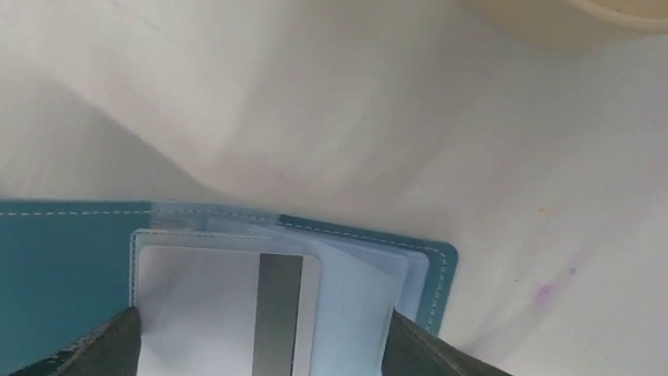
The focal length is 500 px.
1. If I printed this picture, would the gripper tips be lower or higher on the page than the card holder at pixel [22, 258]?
Lower
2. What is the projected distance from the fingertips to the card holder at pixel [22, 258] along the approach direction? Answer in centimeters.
About 0.6 cm
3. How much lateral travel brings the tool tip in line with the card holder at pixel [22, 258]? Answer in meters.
Left by 0.065 m
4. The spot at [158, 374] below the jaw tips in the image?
Yes
